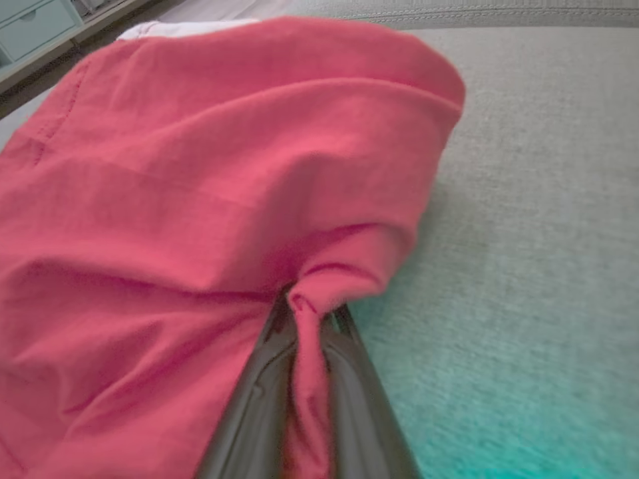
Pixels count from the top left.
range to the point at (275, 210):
8.5 centimeters.
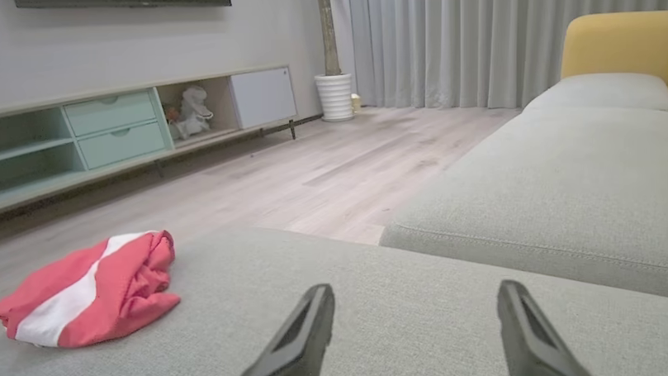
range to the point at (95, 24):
245.7 centimeters.
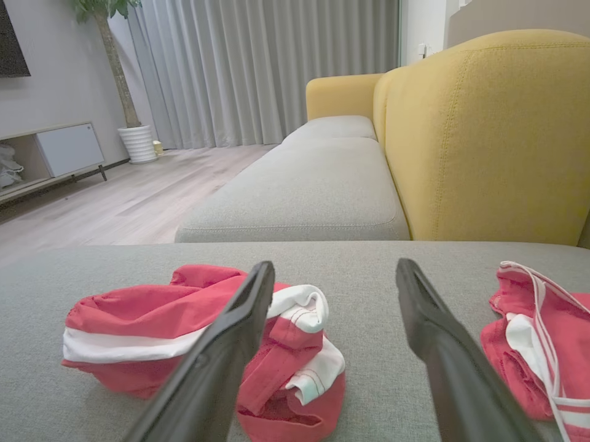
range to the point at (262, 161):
123.1 centimeters.
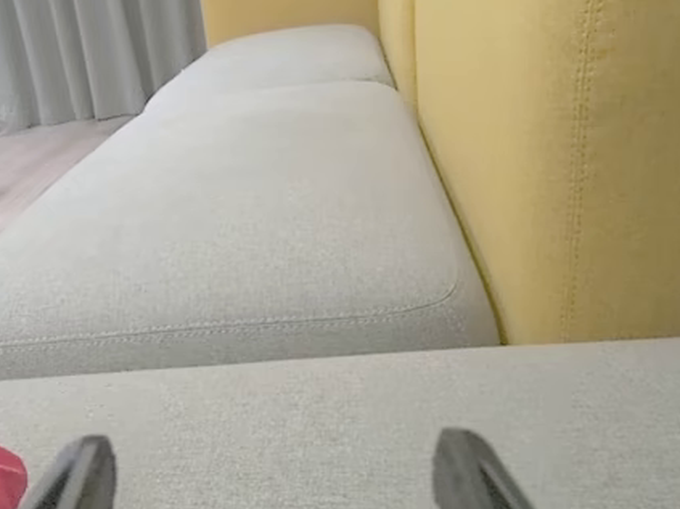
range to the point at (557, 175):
59.5 centimeters.
